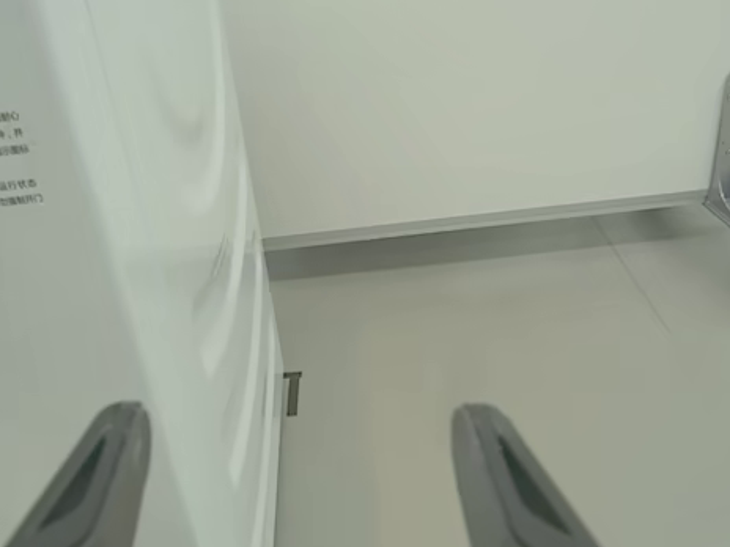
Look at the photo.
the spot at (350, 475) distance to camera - 78.6 cm.
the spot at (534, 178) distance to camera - 113.5 cm.
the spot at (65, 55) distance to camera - 29.0 cm.
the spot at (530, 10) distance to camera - 104.4 cm.
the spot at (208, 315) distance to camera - 49.7 cm.
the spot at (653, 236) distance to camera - 121.5 cm.
